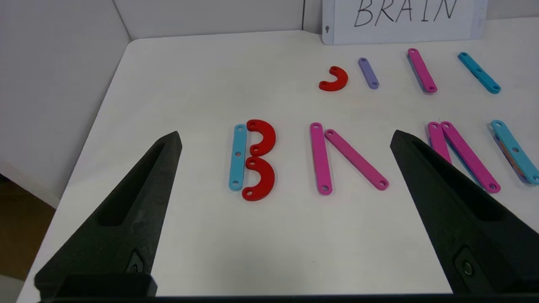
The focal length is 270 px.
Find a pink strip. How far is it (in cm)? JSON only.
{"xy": [358, 161], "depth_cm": 39.2}
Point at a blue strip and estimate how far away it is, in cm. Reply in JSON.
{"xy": [240, 128], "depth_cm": 43.0}
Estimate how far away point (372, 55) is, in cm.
53.3
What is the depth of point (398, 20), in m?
0.53
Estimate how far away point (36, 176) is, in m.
0.37
